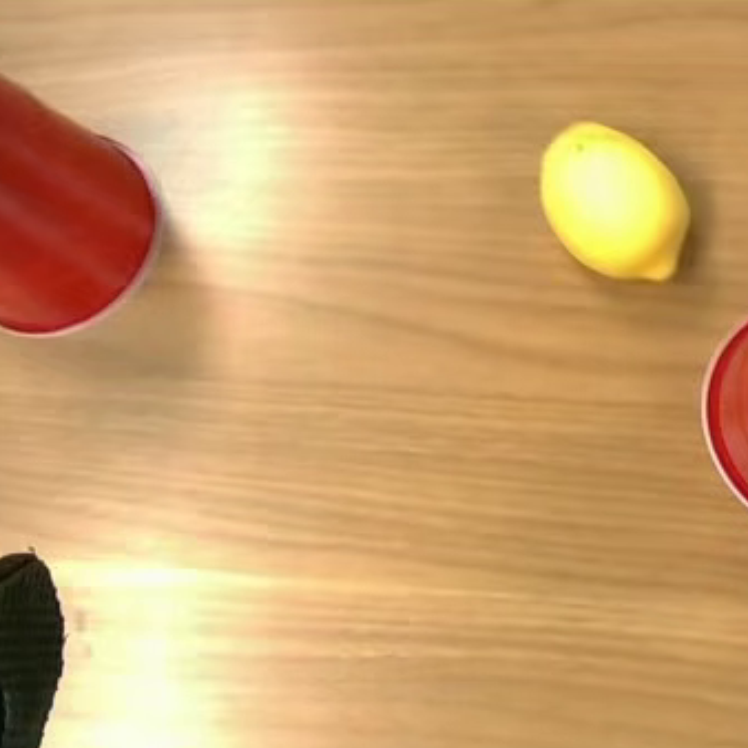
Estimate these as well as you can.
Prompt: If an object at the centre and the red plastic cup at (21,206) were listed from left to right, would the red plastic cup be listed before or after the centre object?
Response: before

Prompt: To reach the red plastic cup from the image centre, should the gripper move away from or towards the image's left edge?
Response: towards

